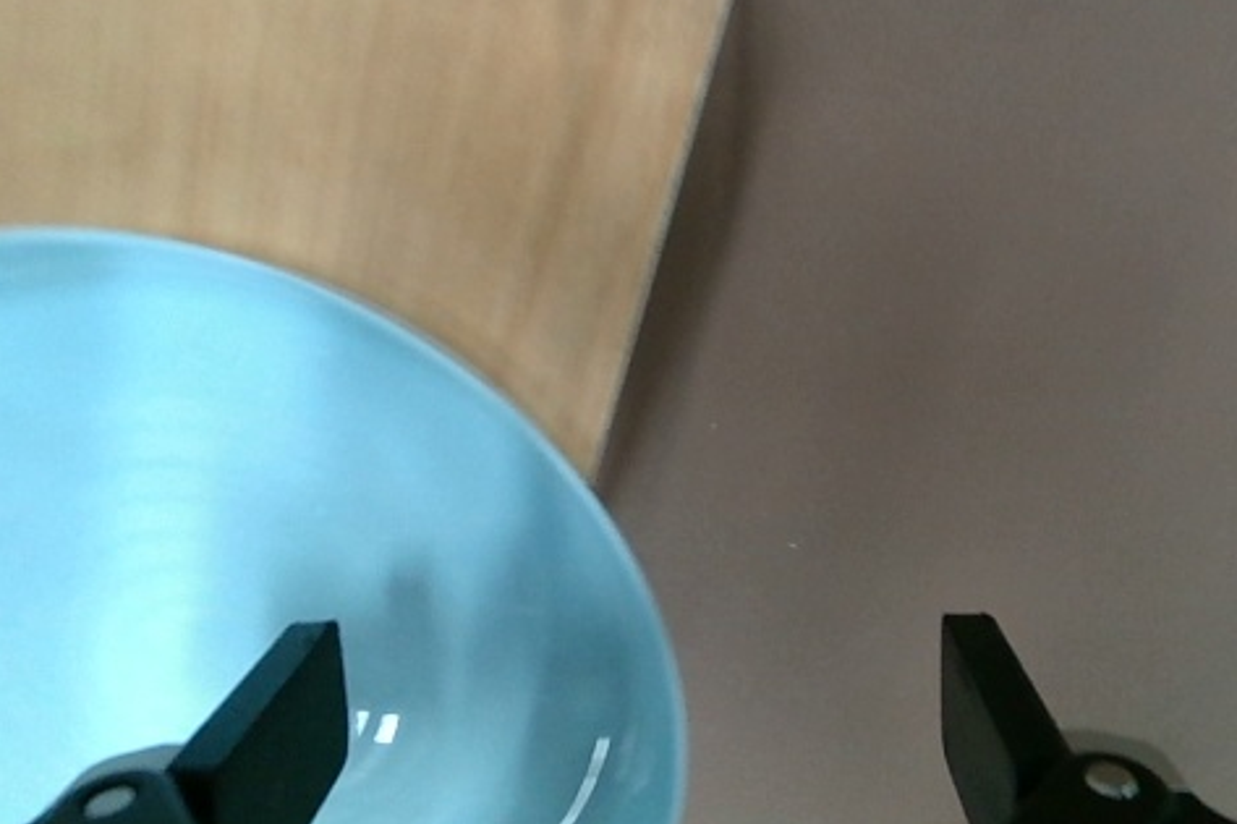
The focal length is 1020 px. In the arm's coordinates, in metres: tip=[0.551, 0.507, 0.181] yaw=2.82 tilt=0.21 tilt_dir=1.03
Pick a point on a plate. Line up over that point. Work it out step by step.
Plate: pixel (155, 451)
Spot straight below the gripper: (649, 592)
Error right in the image: about -0.083 m
Error up in the image: about 0.026 m
Image right, in the arm's axes = (cos(yaw), sin(yaw)) = (cos(2.82), sin(2.82)) = (-0.949, 0.316)
Image up, in the arm's axes = (-sin(yaw), cos(yaw)) = (-0.316, -0.949)
Move = error right * image right + error up * image up = -0.083 * (-0.949, 0.316) + 0.026 * (-0.316, -0.949) = (0.071, -0.051) m
Target = tip + move = (0.551, 0.507) + (0.071, -0.051) = (0.622, 0.456) m
Length of the move = sqrt(0.071^2 + (-0.051)^2) = 0.087 m
Lined up before the move (within 0.02 m)? 0.087 >= 0.02, so no
